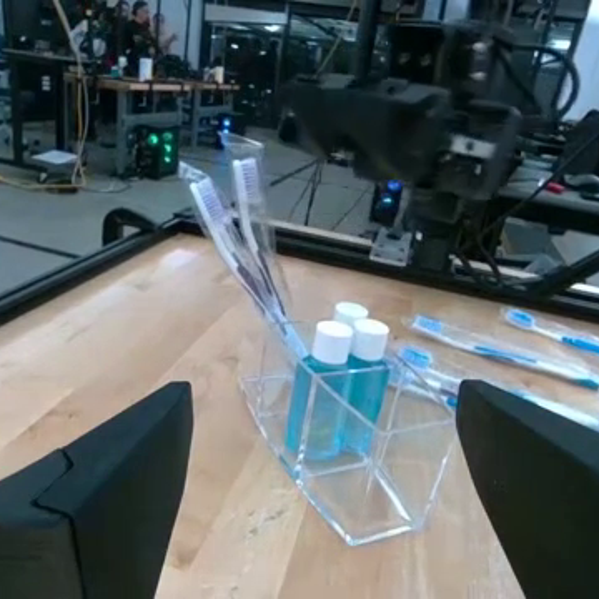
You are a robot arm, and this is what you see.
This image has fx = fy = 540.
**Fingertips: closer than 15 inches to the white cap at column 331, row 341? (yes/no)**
Yes

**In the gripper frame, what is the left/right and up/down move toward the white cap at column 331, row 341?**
Right 1.0 inches and down 3.2 inches

